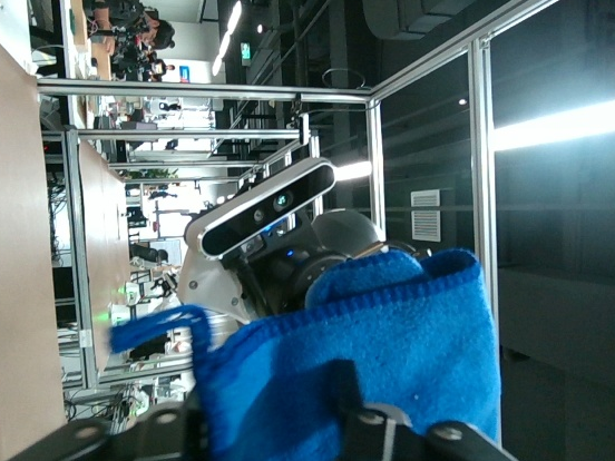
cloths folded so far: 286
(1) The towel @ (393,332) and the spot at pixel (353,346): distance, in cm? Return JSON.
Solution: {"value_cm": 1.6}
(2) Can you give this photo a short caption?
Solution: A cloth hangs in front of another robot arm's camera in a busy workshop, seen sideways.
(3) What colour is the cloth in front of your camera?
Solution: Bright blue
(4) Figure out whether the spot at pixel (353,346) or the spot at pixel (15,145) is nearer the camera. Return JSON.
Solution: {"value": "spot at pixel (353,346)"}
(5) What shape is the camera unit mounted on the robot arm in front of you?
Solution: It is a long, slim bar with rounded ends.
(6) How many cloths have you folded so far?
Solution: I have folded 286 cloths so far.
